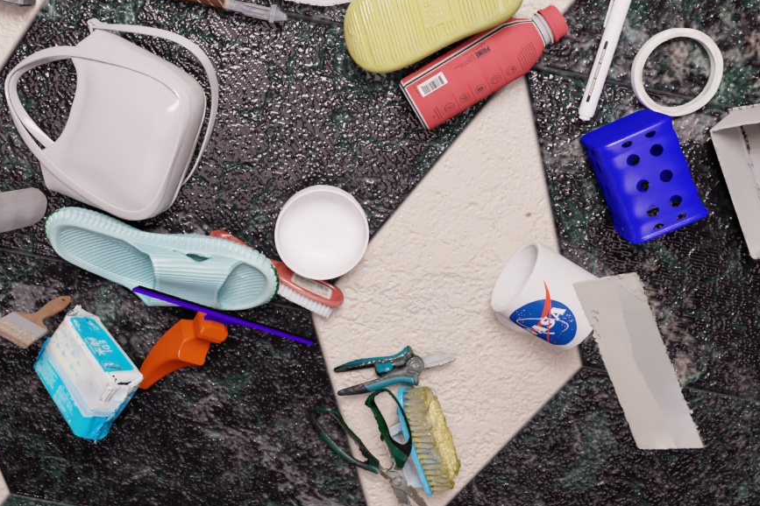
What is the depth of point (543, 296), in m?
0.863
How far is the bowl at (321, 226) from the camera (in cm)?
90.5
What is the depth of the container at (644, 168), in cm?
85.9
